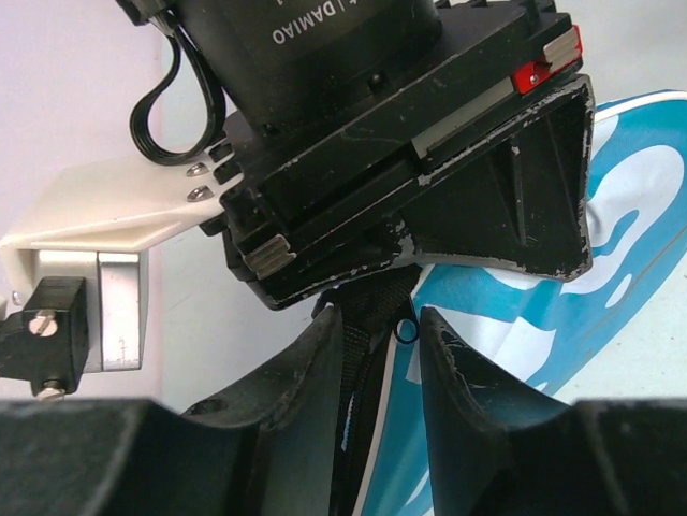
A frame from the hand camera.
Which is nearer in depth, point [312, 341] or point [366, 433]? point [312, 341]
Is point [44, 85] nearer than 81 centimeters to the camera or not? yes
What's the distance to point [557, 153] from the camera position? approx. 13.0 centimeters
If I'm looking through this camera, how far away is point [93, 88]? approx. 63.2 centimeters
Looking at this photo, would you say point [634, 65] is nearer to the camera than point [309, 254]? no
